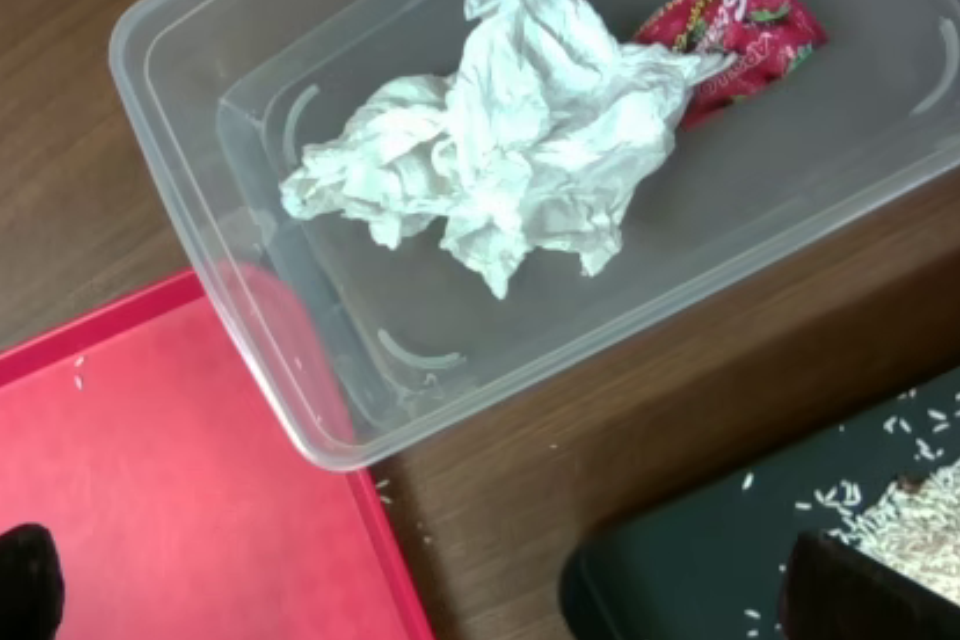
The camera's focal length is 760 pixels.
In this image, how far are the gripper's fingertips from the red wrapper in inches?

11.4

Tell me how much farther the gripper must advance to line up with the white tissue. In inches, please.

9.0

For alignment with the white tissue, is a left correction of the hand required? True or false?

False

